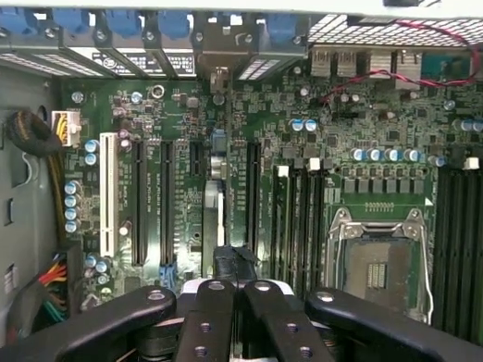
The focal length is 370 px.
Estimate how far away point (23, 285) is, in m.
0.219
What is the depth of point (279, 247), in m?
0.268
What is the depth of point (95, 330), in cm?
8.3
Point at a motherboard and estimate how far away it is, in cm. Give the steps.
Pixel: (303, 169)
Endpoints: (66, 197), (440, 189)
Apparent size = √((440 − 66)² + (197 − 189)²) = 374 px
Real size ≈ 27.4 cm
Distance = focal length × real size / apparent size = 370 × 27.4 / 374 = 27.1 cm
